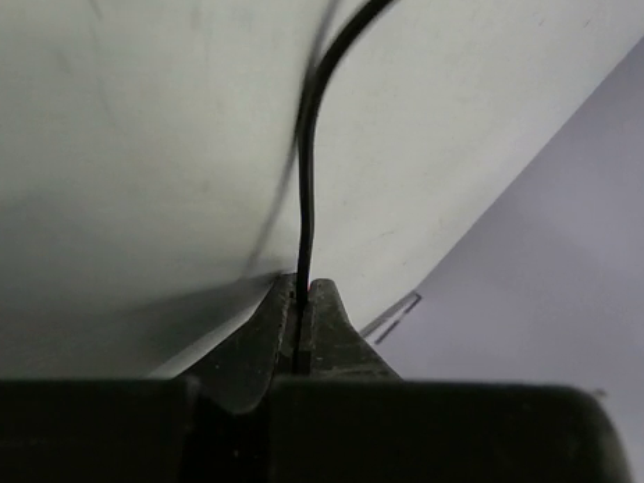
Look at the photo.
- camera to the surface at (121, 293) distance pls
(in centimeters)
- From where the picture was taken, the surface at (121, 293) is about 9 cm away.
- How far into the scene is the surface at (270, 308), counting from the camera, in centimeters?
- The surface at (270, 308) has a depth from the camera of 12 cm.
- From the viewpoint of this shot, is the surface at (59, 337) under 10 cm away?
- yes
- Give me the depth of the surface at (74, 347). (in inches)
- The camera sees the surface at (74, 347) at a depth of 3 in.
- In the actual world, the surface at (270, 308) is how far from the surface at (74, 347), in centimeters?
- The real-world distance between the surface at (270, 308) and the surface at (74, 347) is approximately 4 cm.
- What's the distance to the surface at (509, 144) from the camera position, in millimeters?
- The camera is separated from the surface at (509, 144) by 310 mm.
